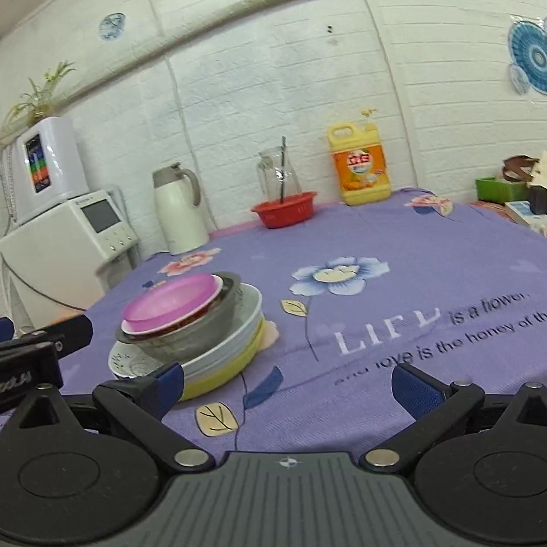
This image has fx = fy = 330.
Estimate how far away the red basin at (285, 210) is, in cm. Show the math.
Actual size ≈ 14.6 cm
Edges: (259, 218), (313, 205)
Size in the image = sqrt((313 - 259)^2 + (218 - 205)^2) = 56 px
Depth = focal length * actual size / size in the image = 330 * 14.6 / 56 = 86.0 cm
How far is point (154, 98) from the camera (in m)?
0.851
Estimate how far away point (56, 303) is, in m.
0.852
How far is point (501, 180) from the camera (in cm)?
81.5
